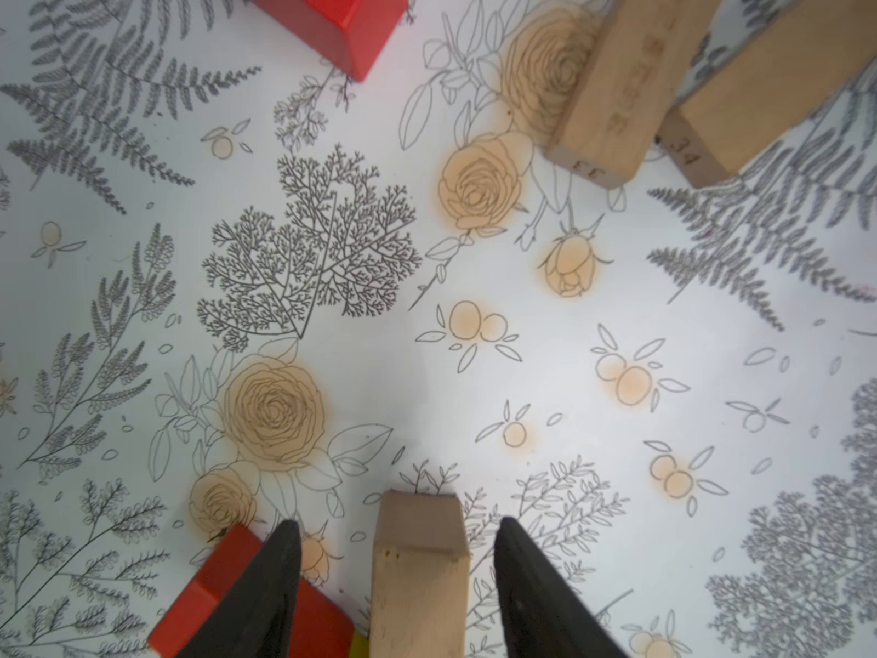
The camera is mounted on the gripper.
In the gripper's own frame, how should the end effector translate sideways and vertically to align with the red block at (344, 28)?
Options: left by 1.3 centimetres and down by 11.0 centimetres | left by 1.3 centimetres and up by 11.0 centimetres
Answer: left by 1.3 centimetres and up by 11.0 centimetres
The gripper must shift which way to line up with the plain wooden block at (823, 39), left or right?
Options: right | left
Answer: right
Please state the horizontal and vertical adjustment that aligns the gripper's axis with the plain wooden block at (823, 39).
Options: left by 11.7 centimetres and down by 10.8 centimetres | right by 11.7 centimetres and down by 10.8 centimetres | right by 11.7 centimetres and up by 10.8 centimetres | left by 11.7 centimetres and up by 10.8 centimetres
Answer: right by 11.7 centimetres and up by 10.8 centimetres
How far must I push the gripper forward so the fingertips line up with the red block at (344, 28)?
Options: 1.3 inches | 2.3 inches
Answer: 2.3 inches
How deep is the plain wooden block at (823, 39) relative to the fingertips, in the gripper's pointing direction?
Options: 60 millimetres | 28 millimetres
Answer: 60 millimetres
